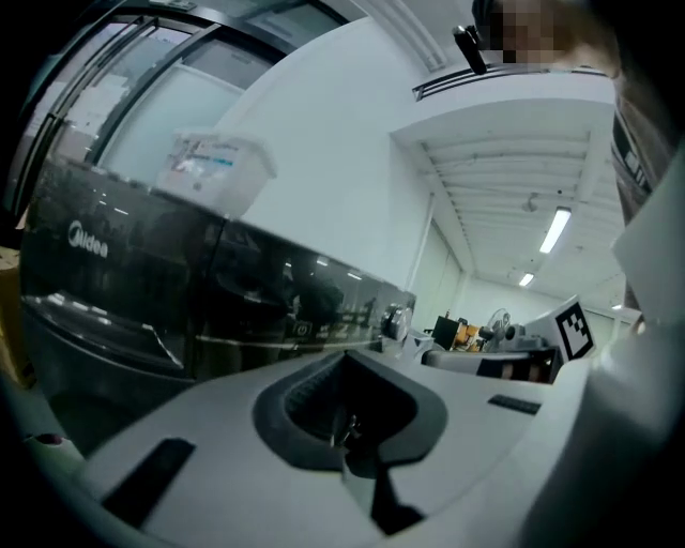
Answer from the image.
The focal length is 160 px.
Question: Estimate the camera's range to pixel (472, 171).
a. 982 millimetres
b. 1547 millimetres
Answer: b. 1547 millimetres

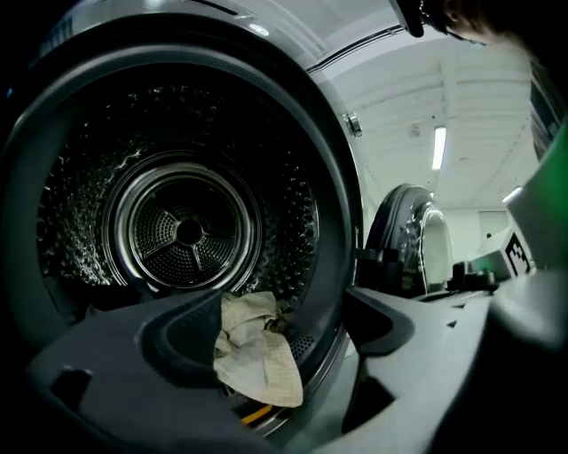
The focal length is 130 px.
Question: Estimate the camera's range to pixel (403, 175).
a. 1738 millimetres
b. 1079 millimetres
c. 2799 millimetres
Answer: c. 2799 millimetres

